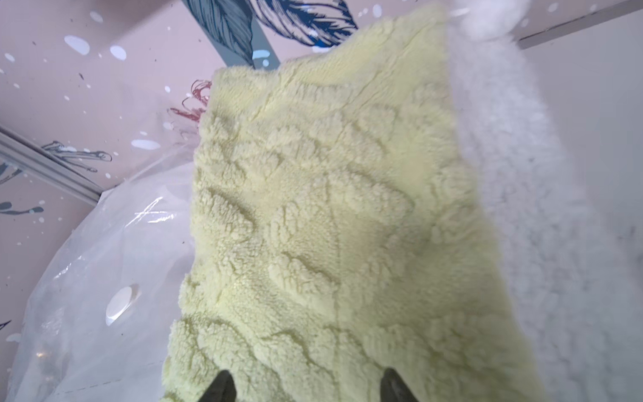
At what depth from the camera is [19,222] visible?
59.5 centimetres

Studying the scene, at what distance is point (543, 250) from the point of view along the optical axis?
0.507 ft

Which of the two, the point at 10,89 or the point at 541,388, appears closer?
the point at 541,388

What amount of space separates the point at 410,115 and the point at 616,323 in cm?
13.5

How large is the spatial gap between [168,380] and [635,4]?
1.944 feet

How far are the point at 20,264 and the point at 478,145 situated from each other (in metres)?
0.881

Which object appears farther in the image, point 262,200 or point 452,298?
point 262,200

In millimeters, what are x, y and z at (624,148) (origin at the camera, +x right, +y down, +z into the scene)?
(279, -43, 287)

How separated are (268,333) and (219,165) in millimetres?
123

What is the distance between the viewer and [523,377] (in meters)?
0.110

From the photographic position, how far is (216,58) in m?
0.468

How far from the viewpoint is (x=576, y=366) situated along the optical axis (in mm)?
125

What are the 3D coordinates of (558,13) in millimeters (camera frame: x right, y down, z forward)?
(300, -221, 399)

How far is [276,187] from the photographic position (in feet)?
0.635

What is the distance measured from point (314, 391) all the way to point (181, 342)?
0.304ft

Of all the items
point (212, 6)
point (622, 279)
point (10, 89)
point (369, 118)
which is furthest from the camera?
point (10, 89)

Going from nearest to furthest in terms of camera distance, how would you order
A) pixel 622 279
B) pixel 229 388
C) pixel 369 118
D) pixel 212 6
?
1. pixel 229 388
2. pixel 622 279
3. pixel 369 118
4. pixel 212 6

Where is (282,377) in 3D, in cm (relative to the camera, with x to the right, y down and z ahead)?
(-2.2, 9.4, 15.6)

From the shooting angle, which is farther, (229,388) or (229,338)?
(229,338)

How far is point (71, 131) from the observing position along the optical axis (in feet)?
1.942

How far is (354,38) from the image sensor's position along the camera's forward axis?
22.6cm

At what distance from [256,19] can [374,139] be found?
1.089 ft

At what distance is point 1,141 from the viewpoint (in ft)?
1.889
